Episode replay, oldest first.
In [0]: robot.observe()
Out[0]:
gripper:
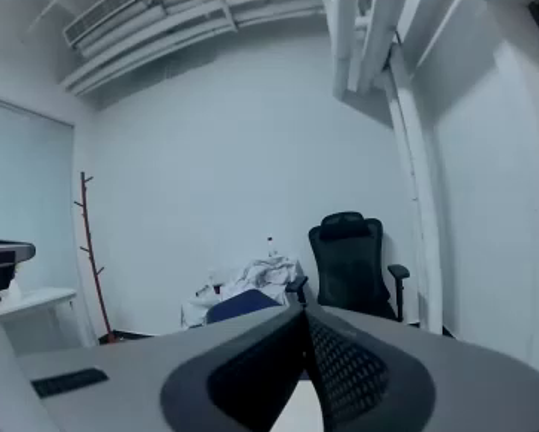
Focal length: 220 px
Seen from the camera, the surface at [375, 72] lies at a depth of 47.0 inches.
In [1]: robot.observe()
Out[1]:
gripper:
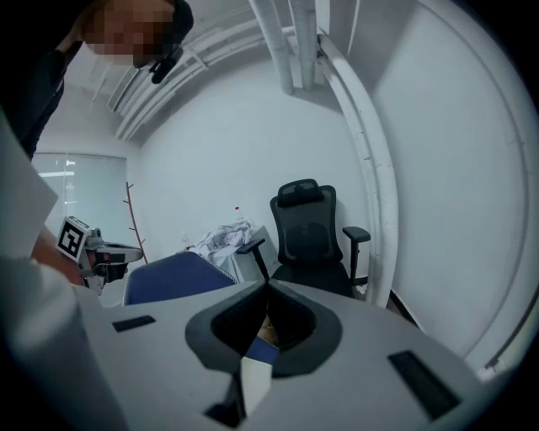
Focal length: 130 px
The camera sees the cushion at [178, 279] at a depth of 15.5 inches.
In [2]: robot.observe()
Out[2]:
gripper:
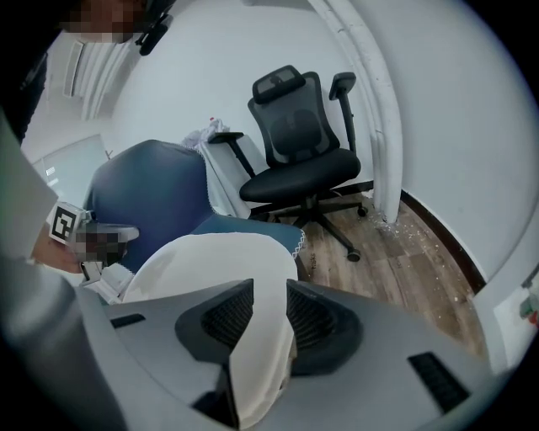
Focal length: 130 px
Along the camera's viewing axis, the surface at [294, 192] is 17.2 inches out.
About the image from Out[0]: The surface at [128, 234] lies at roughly 81.7 inches from the camera.
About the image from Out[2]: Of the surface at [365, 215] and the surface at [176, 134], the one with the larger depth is the surface at [176, 134].
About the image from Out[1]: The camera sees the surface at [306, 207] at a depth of 36.7 inches.
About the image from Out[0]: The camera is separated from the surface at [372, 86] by 57.4 inches.
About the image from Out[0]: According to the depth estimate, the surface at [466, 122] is 30.6 inches from the camera.
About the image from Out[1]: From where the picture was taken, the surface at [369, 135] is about 18.4 inches away.
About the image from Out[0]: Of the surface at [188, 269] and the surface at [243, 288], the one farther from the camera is the surface at [188, 269].
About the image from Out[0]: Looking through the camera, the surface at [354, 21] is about 31.8 inches away.
